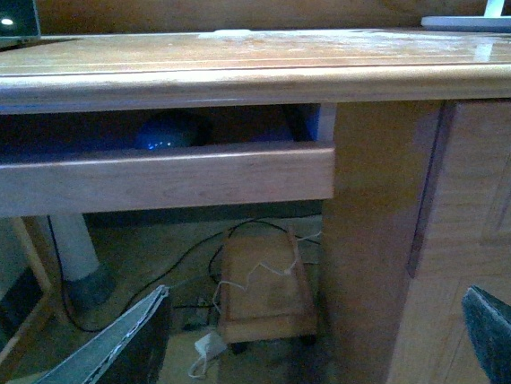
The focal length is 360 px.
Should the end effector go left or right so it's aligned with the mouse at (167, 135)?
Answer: From what I can see, left.
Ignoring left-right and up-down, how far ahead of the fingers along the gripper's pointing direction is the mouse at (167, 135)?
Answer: That'd be 0.222 metres.
